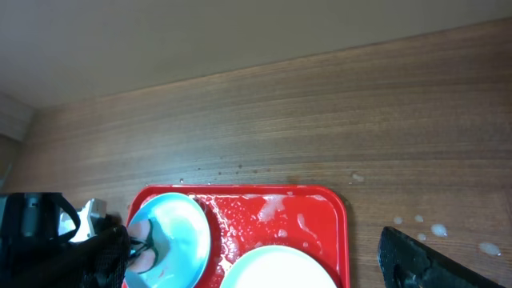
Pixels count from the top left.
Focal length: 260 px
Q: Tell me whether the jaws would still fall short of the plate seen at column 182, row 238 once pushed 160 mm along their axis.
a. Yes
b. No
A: a.
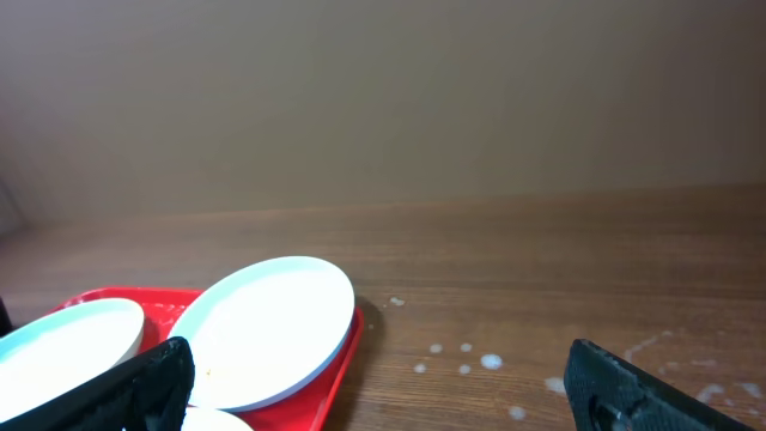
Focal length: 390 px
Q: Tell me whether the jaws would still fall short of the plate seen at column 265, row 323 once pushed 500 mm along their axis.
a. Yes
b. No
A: b.
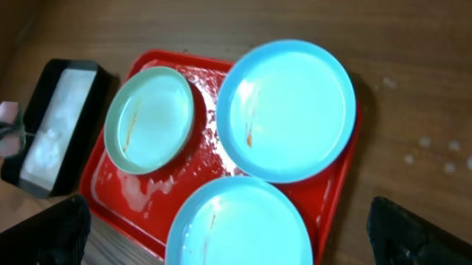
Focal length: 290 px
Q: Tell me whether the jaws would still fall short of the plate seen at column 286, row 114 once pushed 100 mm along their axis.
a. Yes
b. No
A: a.
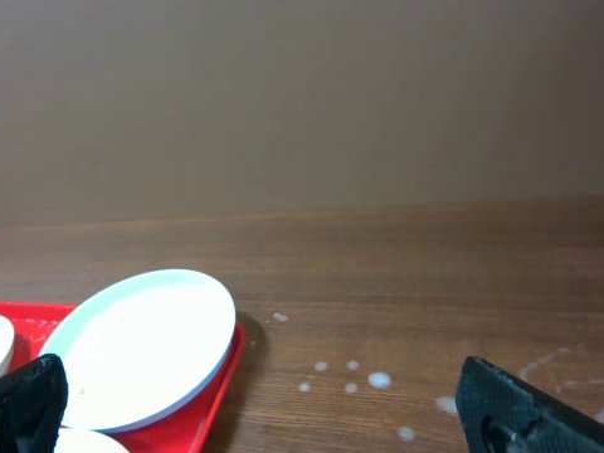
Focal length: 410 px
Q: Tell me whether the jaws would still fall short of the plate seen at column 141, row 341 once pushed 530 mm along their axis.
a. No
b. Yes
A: a.
